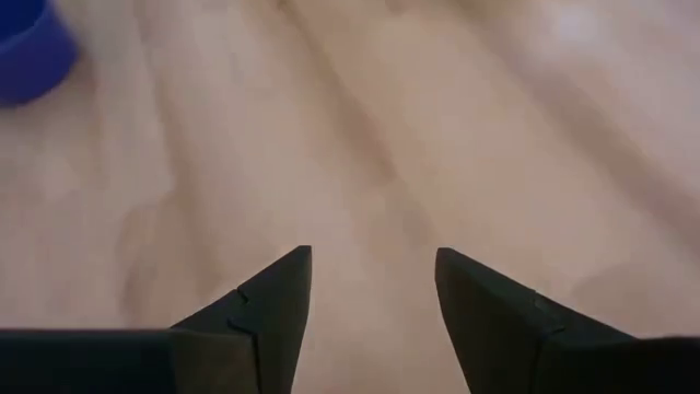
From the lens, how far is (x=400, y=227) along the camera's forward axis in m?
0.218

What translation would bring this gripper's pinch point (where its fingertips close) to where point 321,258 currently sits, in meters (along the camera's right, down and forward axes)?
(-0.027, 0.017, 0.105)

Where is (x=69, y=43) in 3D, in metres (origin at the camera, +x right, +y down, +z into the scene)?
(-0.249, -0.140, 0.315)

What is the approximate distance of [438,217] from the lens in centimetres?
21.9

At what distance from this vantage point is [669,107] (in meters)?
0.238

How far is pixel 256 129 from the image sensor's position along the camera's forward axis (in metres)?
0.266

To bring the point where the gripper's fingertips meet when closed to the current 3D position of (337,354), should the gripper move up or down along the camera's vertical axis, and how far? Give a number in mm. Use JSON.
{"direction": "down", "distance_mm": 64}

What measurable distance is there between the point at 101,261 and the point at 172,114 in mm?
123

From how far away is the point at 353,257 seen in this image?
0.697ft

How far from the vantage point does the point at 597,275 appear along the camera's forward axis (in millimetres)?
194

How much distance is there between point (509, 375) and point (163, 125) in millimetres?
291

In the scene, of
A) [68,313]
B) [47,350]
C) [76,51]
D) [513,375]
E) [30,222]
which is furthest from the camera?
[76,51]

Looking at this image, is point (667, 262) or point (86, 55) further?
point (86, 55)

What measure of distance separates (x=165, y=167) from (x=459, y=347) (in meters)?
0.242

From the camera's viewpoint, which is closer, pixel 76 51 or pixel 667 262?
pixel 667 262

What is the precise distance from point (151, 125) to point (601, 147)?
0.327 metres

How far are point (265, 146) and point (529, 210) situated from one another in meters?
0.182

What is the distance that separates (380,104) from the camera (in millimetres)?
265

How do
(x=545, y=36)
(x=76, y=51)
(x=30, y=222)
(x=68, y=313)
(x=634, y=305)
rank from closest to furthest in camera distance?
(x=634, y=305) < (x=68, y=313) < (x=30, y=222) < (x=545, y=36) < (x=76, y=51)

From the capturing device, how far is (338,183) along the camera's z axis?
0.779 ft

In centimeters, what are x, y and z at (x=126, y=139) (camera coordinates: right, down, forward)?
(-17.4, -4.7, 27.7)

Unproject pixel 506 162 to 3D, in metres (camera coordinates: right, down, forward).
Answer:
(0.104, -0.024, 0.232)

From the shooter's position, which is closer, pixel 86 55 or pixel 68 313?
pixel 68 313

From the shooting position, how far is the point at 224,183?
0.247 m

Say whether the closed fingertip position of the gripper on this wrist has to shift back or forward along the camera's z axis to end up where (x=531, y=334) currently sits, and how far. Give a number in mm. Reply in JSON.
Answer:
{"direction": "back", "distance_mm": 48}

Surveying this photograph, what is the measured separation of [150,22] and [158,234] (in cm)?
23.6

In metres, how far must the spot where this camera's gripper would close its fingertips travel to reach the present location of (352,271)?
0.103
